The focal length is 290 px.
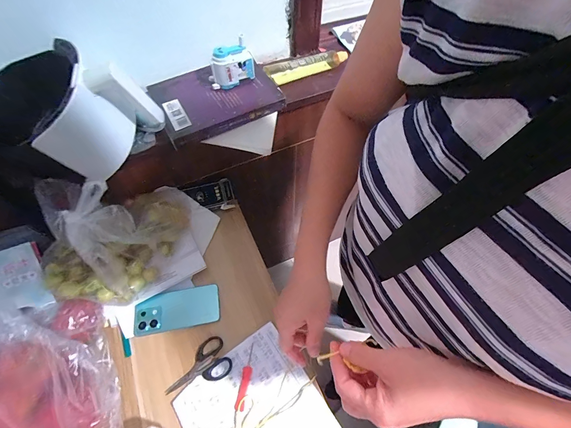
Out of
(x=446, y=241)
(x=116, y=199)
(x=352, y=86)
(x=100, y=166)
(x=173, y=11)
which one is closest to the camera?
(x=446, y=241)

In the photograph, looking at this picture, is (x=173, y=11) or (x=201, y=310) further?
(x=201, y=310)

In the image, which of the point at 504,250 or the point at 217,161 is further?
the point at 217,161

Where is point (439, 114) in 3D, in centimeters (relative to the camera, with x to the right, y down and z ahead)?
(11.6, -7.5, 21.7)

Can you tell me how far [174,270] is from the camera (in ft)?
1.918

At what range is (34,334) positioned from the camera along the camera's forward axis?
38.0 centimetres

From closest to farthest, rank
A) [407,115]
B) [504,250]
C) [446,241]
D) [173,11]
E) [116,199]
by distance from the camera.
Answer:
[504,250] < [446,241] < [407,115] < [173,11] < [116,199]

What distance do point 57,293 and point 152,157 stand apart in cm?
29.9

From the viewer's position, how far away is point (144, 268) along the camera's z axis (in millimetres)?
564

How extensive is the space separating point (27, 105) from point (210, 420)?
64.9 cm

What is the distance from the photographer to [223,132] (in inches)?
22.55

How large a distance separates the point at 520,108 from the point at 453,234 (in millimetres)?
88

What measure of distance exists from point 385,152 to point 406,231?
0.229 ft

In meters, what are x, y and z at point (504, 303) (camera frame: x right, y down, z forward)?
(0.144, 0.059, 0.191)

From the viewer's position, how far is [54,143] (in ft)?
1.364

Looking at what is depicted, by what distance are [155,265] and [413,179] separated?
51.7cm

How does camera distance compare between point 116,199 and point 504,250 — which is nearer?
point 504,250

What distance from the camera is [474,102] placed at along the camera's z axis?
0.192m

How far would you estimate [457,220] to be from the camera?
20.3 centimetres

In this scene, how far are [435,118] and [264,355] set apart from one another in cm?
46.9

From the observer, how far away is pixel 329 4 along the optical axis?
0.750m

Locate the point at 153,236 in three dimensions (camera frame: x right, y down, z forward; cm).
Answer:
(-25.1, 4.3, 55.0)

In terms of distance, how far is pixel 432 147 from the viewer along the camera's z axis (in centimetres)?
21.6
